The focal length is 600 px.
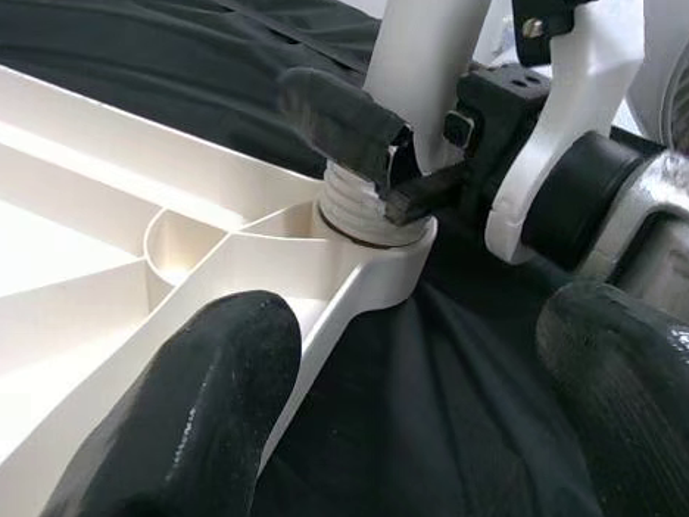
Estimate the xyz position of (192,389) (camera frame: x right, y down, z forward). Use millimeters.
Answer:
(-17, 15, 68)

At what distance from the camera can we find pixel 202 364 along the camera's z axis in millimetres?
72

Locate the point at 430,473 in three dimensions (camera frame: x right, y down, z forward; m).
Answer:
(0.030, 0.073, 0.201)

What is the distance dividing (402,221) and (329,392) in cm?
7.0

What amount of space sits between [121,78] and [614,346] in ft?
1.170

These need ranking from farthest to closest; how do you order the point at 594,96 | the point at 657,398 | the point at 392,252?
1. the point at 392,252
2. the point at 594,96
3. the point at 657,398

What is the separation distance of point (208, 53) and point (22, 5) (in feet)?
0.429

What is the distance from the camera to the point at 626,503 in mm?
70

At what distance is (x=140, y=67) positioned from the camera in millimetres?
385

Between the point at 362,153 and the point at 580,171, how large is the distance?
6.7cm

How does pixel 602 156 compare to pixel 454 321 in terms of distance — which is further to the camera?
pixel 454 321

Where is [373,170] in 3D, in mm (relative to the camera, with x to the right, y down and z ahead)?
(9, -28, 193)

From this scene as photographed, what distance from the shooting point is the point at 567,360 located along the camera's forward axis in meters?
0.088

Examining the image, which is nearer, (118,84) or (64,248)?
(64,248)

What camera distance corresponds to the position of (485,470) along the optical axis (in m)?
0.207

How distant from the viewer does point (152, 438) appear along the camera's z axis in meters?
0.062

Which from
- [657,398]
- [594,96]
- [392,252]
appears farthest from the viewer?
[392,252]

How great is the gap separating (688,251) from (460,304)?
12.4 cm

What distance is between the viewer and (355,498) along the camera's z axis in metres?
0.190

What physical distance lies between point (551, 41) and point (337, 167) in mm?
87

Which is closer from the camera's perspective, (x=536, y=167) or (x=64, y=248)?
(x=536, y=167)

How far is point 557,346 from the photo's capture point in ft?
0.300

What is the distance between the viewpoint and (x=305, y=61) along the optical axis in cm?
44.4
